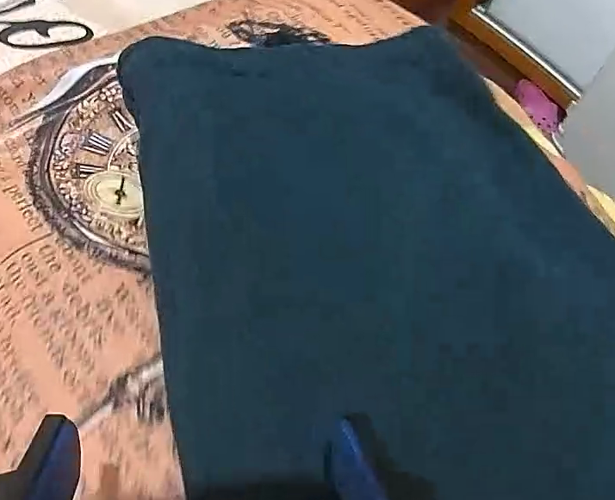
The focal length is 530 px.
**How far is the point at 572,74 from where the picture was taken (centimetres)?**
121.8 cm

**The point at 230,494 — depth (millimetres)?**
125 mm

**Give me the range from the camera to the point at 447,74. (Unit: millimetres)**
251 mm

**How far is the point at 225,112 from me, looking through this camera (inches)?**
7.9 in

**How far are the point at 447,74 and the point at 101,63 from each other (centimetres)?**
18.9 cm

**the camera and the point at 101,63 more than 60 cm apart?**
no

